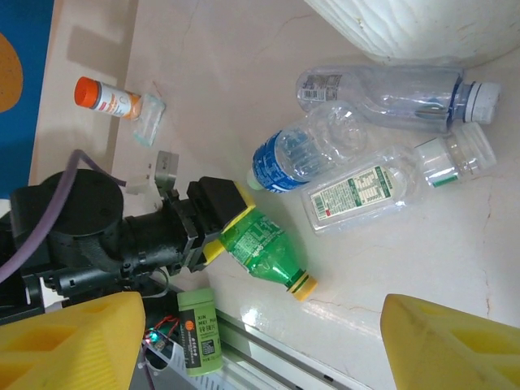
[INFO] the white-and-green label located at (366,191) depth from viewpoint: 28.2 cm.
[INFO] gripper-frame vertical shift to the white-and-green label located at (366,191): 5.1 cm down.
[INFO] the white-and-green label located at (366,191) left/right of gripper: Right.
